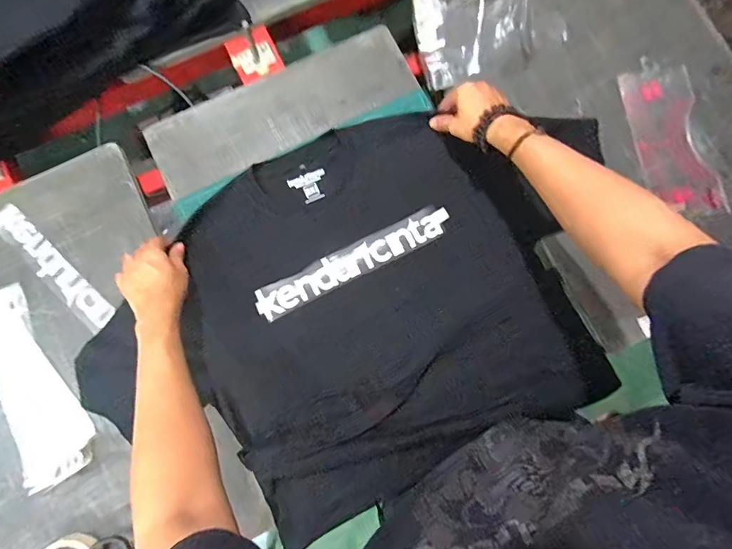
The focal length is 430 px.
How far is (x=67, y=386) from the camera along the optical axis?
0.635 m

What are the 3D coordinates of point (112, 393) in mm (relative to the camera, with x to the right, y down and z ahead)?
(-381, 179, 634)

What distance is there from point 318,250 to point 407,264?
0.141m

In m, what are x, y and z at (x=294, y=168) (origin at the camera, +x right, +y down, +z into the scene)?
(-0.115, -0.170, 0.682)

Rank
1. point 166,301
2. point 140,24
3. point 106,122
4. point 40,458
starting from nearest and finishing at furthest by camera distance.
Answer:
point 166,301 → point 40,458 → point 140,24 → point 106,122

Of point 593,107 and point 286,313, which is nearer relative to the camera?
point 286,313

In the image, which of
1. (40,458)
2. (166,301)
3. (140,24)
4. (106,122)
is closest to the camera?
(166,301)

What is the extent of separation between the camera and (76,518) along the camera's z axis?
59.5 centimetres

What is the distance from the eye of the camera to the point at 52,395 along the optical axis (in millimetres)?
627

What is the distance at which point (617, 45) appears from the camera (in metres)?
0.743

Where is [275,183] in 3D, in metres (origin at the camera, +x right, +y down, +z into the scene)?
(-0.144, -0.145, 0.675)

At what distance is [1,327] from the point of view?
637mm

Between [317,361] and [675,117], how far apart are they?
27.74 inches

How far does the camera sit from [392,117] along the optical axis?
70.1 centimetres

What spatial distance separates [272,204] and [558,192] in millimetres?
407

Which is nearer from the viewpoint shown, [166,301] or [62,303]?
[166,301]

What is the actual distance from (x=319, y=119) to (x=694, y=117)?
0.619 metres

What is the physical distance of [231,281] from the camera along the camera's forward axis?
0.645 m

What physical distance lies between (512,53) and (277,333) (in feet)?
1.927

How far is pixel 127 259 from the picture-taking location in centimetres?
60.0

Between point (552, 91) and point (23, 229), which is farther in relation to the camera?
point (552, 91)

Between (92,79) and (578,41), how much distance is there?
2.740ft

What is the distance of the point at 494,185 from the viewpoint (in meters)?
0.691
